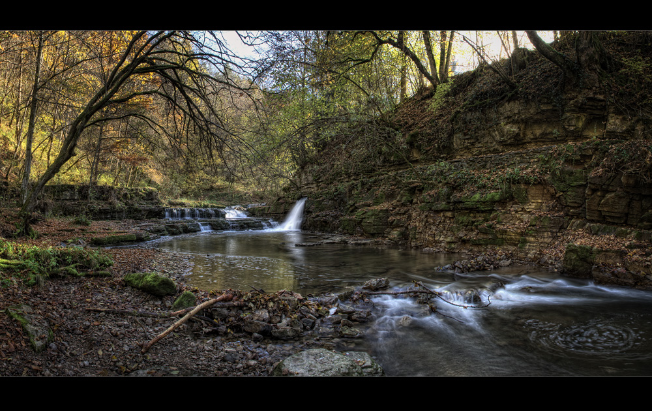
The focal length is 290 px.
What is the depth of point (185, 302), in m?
4.256
